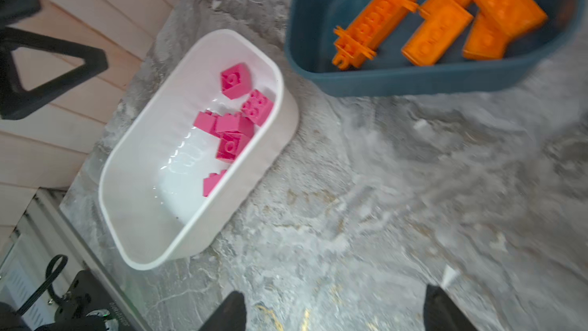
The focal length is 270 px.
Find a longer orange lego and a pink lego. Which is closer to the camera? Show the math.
Longer orange lego: pixel (358, 41), depth ≈ 30.2 cm
Pink lego: pixel (236, 77), depth ≈ 34.5 cm
Comparison: 30.2 < 34.5
Answer: longer orange lego
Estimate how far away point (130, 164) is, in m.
0.339
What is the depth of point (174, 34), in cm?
45.9
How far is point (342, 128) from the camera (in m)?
0.299
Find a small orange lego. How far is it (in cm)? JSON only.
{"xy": [504, 1], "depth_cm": 24.3}
